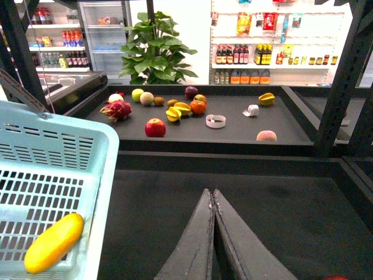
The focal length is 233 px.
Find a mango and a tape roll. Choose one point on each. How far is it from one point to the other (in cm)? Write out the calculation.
Mango: pixel (54, 241), depth ≈ 41.8 cm
Tape roll: pixel (215, 120), depth ≈ 117.1 cm
Gap in the image plane ≈ 48.6 cm
Depth gap = 117.1 - 41.8 = 75.3 cm
Straight-line distance = √(gap in the image plane² + depth gap²) = √(48.6² + 75.3²) = 89.6 cm
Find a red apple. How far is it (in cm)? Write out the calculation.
Location: (155, 126)
Edge pixels: (144, 127), (165, 127)
Size in pixels = 165 - 144 = 21 px
True size ≈ 9.3 cm
Depth = focal length · true size / size in pixels = 233 · 9.3 / 21 = 103.2 cm
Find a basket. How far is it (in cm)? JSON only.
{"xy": [52, 151], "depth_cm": 45.8}
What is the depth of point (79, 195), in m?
0.509
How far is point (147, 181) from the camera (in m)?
0.793
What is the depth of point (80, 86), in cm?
133.0
